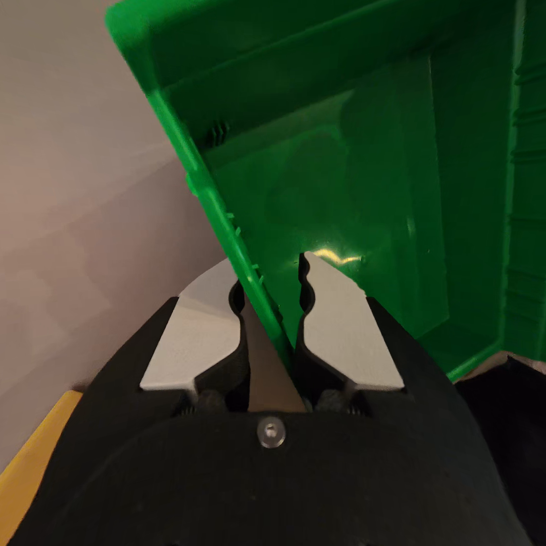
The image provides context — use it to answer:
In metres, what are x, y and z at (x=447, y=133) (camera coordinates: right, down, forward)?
(0.133, -0.107, 0.175)

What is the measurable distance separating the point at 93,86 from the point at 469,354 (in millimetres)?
353

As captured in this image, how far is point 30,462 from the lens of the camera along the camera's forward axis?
11.5 cm

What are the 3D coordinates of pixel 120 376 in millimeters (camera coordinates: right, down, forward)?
(-43, 29, 64)

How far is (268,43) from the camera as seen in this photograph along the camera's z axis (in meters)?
0.074

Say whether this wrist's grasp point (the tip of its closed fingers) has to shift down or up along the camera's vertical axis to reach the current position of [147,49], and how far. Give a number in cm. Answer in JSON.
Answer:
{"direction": "up", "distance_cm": 4.1}

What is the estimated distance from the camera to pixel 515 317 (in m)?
0.205

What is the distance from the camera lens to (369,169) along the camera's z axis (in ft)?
0.575

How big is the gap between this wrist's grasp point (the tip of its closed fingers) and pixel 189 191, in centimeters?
7.0

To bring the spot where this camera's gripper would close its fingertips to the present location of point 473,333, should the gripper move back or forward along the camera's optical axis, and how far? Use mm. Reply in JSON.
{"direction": "forward", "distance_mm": 99}

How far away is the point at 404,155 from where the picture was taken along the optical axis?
18.1cm

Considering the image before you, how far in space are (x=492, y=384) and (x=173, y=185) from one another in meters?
0.486

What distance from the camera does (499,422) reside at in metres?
0.293

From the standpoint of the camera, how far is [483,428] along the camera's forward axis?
0.296 meters

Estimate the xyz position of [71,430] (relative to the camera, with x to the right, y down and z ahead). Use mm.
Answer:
(-46, 36, 53)

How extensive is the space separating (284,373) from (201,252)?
14.4cm

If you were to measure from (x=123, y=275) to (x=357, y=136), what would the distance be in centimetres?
19.0

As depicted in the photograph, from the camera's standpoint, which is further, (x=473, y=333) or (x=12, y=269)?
(x=473, y=333)

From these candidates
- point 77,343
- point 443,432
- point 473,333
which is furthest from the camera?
point 473,333

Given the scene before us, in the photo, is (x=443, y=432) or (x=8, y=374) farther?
(x=8, y=374)

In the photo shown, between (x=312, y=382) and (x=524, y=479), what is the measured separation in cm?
36.6

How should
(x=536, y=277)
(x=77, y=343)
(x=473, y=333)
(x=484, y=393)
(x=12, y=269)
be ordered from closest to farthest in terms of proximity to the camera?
(x=12, y=269)
(x=77, y=343)
(x=536, y=277)
(x=473, y=333)
(x=484, y=393)

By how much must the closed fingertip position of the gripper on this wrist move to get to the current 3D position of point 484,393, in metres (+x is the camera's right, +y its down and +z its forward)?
(0.305, 0.184, 0.188)

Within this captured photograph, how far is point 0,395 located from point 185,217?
0.561 feet

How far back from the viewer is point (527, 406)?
29.4cm

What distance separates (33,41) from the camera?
0.109 meters

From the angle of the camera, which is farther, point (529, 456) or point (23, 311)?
point (529, 456)
